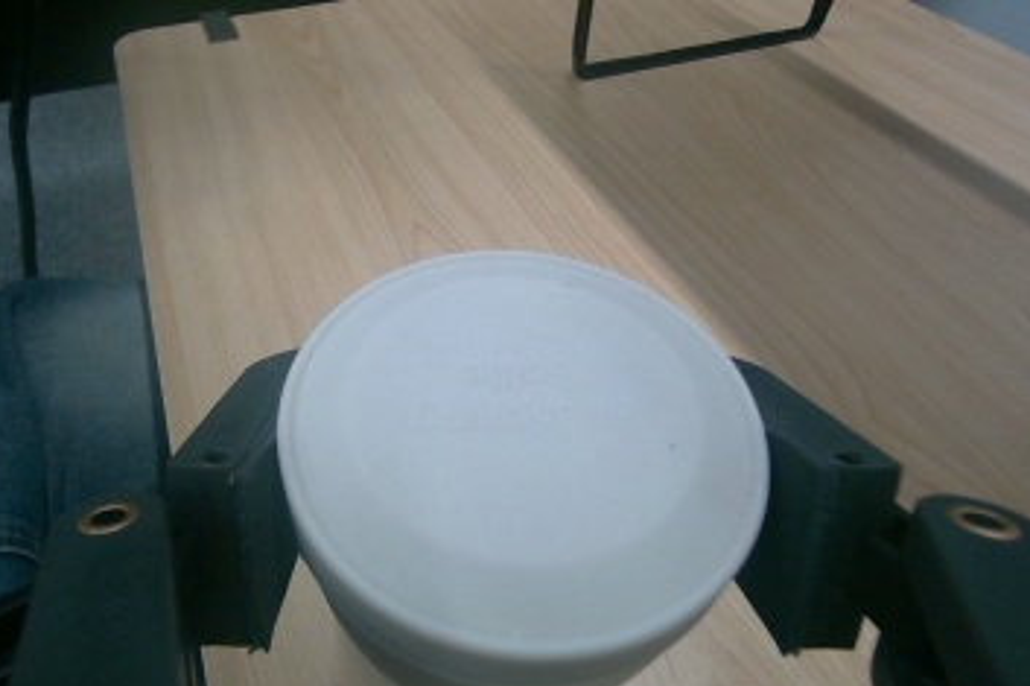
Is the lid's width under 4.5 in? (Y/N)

Y

